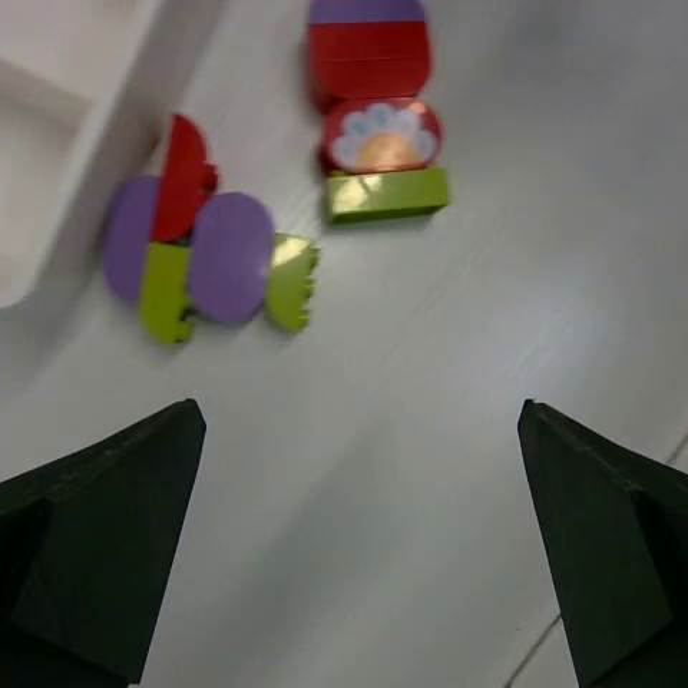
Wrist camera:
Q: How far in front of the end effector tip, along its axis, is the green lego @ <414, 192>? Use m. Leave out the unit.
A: 0.166
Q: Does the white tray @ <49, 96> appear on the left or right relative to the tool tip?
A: left
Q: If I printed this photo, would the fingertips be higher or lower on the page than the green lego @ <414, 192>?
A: lower
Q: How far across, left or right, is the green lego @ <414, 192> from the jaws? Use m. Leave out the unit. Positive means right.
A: +0.024
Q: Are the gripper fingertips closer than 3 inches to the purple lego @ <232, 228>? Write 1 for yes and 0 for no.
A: 0
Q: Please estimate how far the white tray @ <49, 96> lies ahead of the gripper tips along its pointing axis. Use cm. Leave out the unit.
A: 16.9
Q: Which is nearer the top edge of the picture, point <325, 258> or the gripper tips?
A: point <325, 258>
